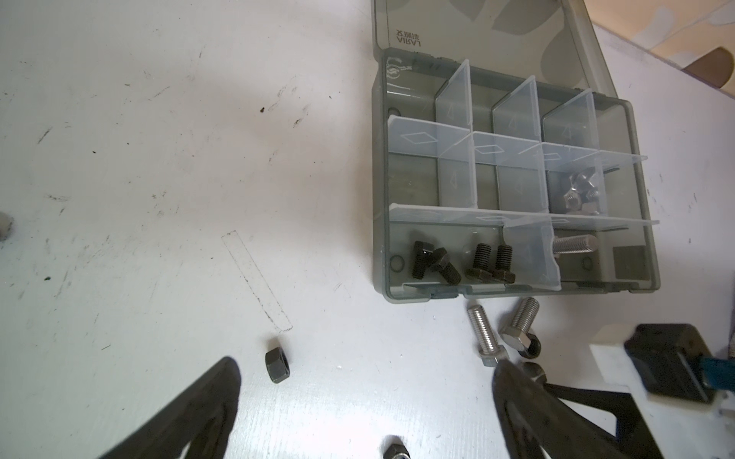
To line the gripper up with the black nut seen at (276, 364), it needs to move 6.6 cm to the left.
The along-axis distance from the fingertips to the black nut seen at (276, 364) works out to 6.4 cm.
